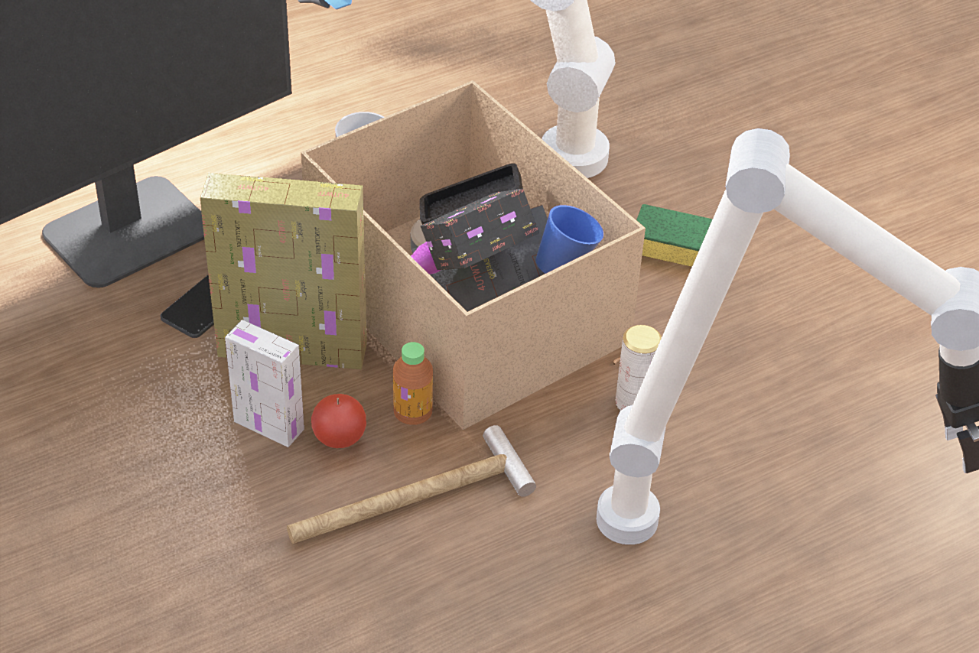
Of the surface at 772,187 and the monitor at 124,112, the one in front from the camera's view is the surface at 772,187.
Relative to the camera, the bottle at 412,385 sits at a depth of 2.36 metres.
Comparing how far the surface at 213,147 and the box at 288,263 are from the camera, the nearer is the box at 288,263.
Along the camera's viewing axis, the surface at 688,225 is 2.66 metres out.
